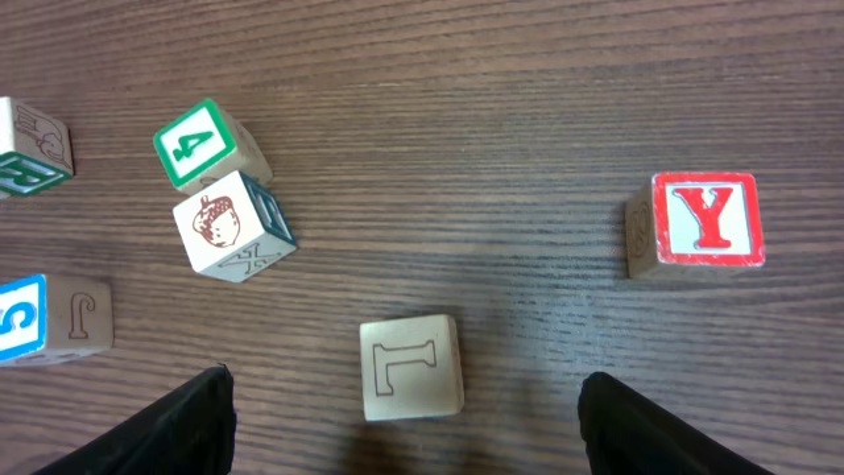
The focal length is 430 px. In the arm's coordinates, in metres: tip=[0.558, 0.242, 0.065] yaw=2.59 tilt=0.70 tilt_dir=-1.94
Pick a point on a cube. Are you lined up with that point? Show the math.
Cube: pixel (412, 374)
Going straight down, the gripper lands at: (437, 379)
Gap right in the picture ~ -0.008 m
Gap up in the picture ~ 0.002 m
Picture right, in the arm's axes = (cos(yaw), sin(yaw)) = (cos(2.59), sin(2.59)) = (-0.852, 0.524)
Picture up, in the arm's axes = (-sin(yaw), cos(yaw)) = (-0.524, -0.852)
Move = gap right * picture right + gap up * picture up = -0.008 * (-0.852, 0.524) + 0.002 * (-0.524, -0.852) = (0.006, -0.006) m
Goal = tip + move = (0.558, 0.242) + (0.006, -0.006) = (0.564, 0.236) m
Length of the move = sqrt(0.006**2 + (-0.006)**2) = 0.008 m
Lined up (within 0.02 m)? 0.008 < 0.02, so yes
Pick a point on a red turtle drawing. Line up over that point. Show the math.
Red turtle drawing: pixel (215, 222)
Going straight down, the gripper lands at: (437, 379)
Gap right in the picture ~ -0.084 m
Gap up in the picture ~ 0.055 m
Picture right, in the arm's axes = (cos(yaw), sin(yaw)) = (cos(2.59), sin(2.59)) = (-0.852, 0.524)
Picture up, in the arm's axes = (-sin(yaw), cos(yaw)) = (-0.524, -0.852)
Move = gap right * picture right + gap up * picture up = -0.084 * (-0.852, 0.524) + 0.055 * (-0.524, -0.852) = (0.043, -0.091) m
Goal = tip + move = (0.558, 0.242) + (0.043, -0.091) = (0.601, 0.151) m
Length of the move = sqrt(0.043**2 + (-0.091)**2) = 0.101 m
Lined up to begin with (within 0.02 m)? 0.101 >= 0.02, so no
